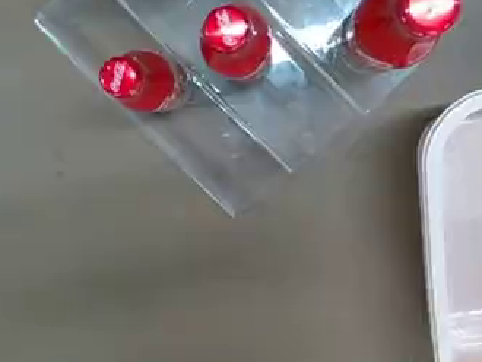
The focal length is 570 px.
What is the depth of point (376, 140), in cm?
60.8
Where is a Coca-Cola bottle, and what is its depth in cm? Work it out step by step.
Position in the image: (148, 82)
Edge pixels: (144, 51), (144, 111)
Apparent size = 111 - 51 = 60 px
Physical size ≈ 4.6 cm
Depth = focal length * physical size / apparent size = 570 * 4.6 / 60 = 43.7 cm
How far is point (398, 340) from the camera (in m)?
0.641
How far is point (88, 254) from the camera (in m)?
0.630
